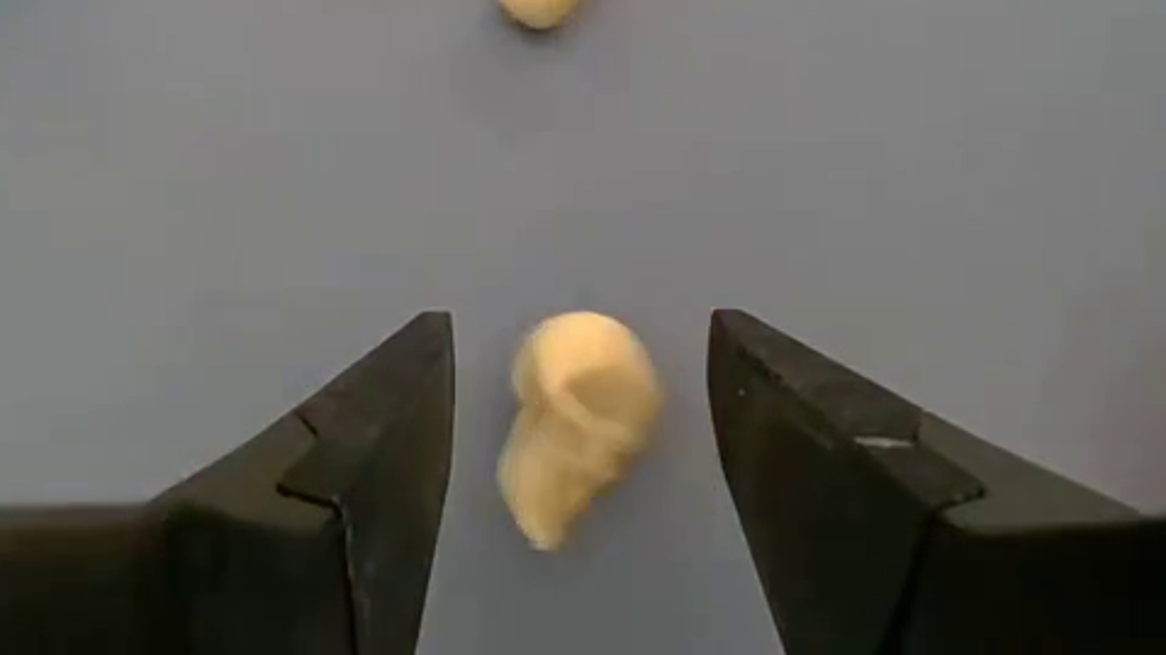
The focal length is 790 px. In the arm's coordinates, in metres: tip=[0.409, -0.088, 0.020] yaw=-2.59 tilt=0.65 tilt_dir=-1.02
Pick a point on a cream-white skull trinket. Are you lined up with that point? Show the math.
Cream-white skull trinket: pixel (575, 420)
Where the gripper would land if lowered vertically: (582, 360)
Offset right in the image ~ -0.001 m
Offset up in the image ~ -0.009 m
Image right, in the arm's axes = (cos(yaw), sin(yaw)) = (cos(-2.59), sin(-2.59)) = (-0.852, -0.524)
Image up, in the arm's axes = (-sin(yaw), cos(yaw)) = (0.524, -0.852)
Move = offset right * image right + offset up * image up = -0.001 * (-0.852, -0.524) + (-0.009) * (0.524, -0.852) = (-0.004, 0.008) m
Goal = tip + move = (0.409, -0.088) + (-0.004, 0.008) = (0.405, -0.080) m
Length of the move = sqrt((-0.004)**2 + 0.008**2) = 0.009 m
Lined up (within 0.02 m)? 0.009 < 0.02, so yes
